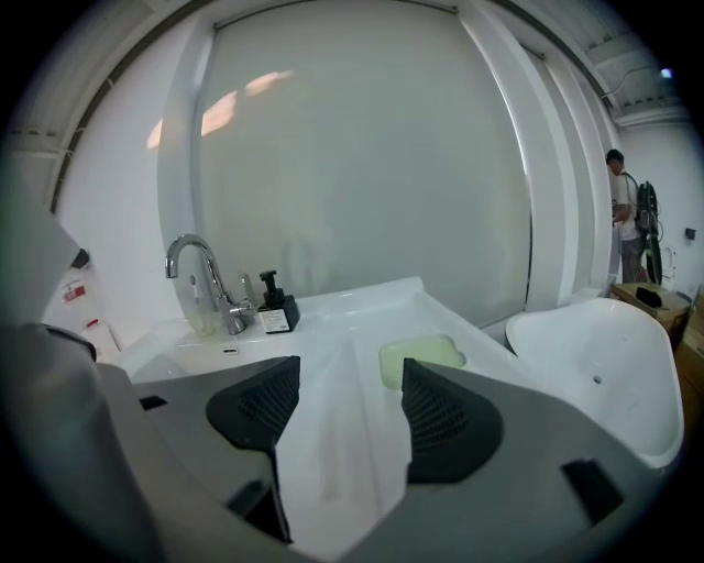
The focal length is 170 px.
Query: What's the distance from my viewpoint to pixel (347, 317)?
Result: ~41.2 cm
Query: What's the distance from my viewpoint to pixel (242, 359)?
Result: ~33.6 cm
Query: What's the distance from my viewpoint to pixel (470, 400)?
Result: ~4.3 cm
Query: What's the distance from my viewpoint to pixel (295, 265)?
Result: ~54.8 cm
Query: What's the distance from my viewpoint to pixel (309, 412)?
Result: ~27.9 cm
Query: What's the distance from my viewpoint to pixel (397, 313)?
Result: ~38.0 cm
Query: Depth reading at pixel (393, 278)?
Result: ~58.2 cm
Query: What distance separates pixel (397, 313) from pixel (242, 359)?
Result: ~39.2 cm
